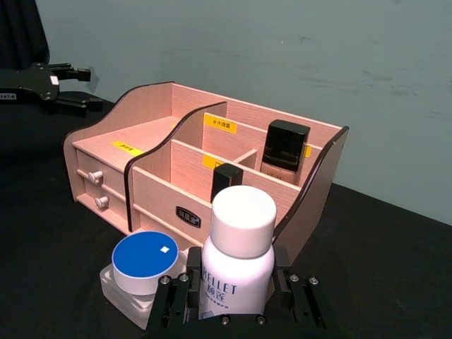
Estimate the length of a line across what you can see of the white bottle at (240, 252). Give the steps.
True size ≈ 3.7 cm
Opposite edges: (202, 250), (273, 254)
Size in the image = √((273 − 202)² + (254 − 250)²) = 71 px
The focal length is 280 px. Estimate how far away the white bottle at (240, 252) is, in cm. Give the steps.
Depth = focal length × true size ÷ size in the image = 280 × 3.7 ÷ 71 = 14.6 cm
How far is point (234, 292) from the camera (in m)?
0.14
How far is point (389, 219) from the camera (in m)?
0.40
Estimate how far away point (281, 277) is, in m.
0.14
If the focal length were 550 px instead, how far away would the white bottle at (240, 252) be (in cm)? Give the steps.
Depth = focal length × true size ÷ size in the image = 550 × 3.7 ÷ 71 = 28.7 cm
